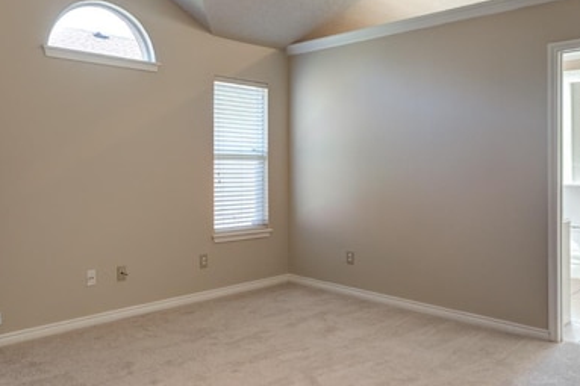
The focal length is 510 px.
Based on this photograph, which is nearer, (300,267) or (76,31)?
(76,31)

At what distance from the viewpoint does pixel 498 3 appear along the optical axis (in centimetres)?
386

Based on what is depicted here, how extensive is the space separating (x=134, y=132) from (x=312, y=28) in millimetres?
2144

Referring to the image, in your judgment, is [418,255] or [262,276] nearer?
[418,255]

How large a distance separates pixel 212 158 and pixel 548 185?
9.49 feet

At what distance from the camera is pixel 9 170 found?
3617 mm

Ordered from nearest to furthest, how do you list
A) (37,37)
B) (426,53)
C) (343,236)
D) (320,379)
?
1. (320,379)
2. (37,37)
3. (426,53)
4. (343,236)

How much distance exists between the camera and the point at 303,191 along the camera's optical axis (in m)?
5.50

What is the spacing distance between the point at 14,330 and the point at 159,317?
3.53 ft

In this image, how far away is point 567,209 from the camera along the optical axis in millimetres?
5863

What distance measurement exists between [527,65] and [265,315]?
2.87m

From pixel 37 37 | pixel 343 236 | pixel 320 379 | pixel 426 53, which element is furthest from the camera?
pixel 343 236

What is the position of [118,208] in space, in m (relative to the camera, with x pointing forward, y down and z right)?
(4.24, 0.12, -1.42)

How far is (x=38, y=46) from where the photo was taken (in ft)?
12.1

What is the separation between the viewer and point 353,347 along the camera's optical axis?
363 cm

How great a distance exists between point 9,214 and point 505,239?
368 cm

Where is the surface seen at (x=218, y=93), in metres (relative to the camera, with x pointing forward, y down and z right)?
(4.98, -0.99, -0.70)

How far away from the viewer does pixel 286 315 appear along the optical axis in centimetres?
437

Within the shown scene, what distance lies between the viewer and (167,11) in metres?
4.45

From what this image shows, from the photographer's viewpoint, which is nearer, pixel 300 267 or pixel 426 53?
pixel 426 53

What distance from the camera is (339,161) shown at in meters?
5.12

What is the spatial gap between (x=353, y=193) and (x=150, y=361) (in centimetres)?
249

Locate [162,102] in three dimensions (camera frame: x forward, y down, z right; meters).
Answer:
(4.46, -0.81, -1.12)
